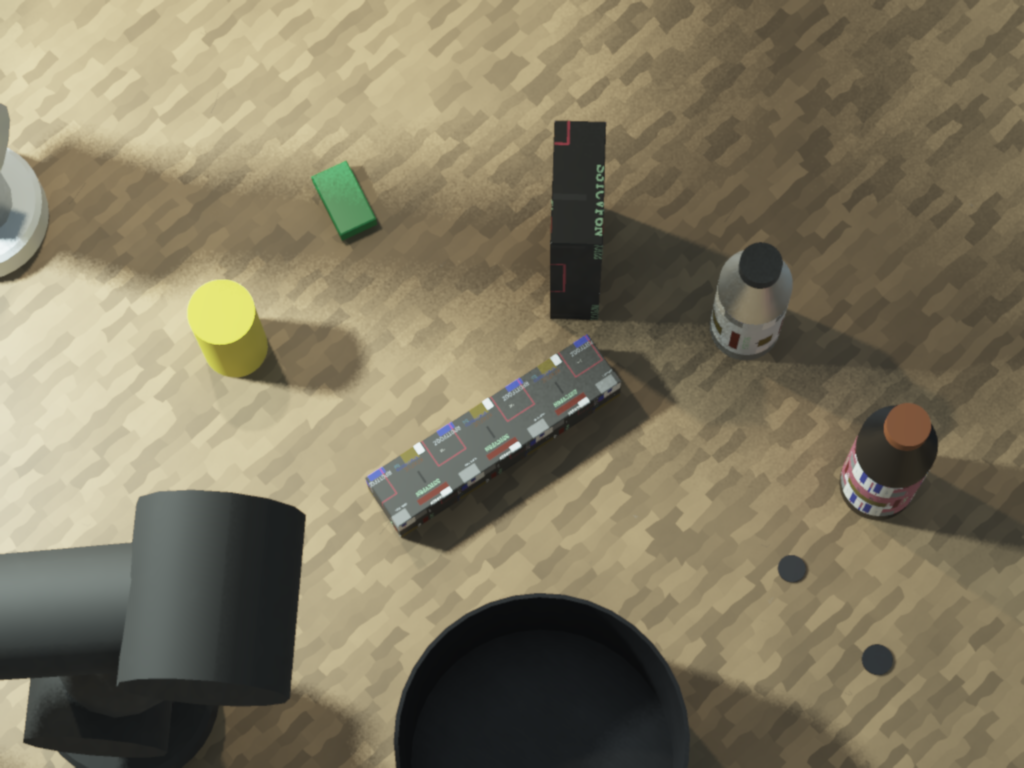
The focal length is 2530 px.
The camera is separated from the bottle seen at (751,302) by 1.78 meters.
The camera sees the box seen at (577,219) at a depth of 1.74 meters.
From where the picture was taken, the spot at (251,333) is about 1.83 meters away.
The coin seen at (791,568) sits 1.85 meters from the camera.
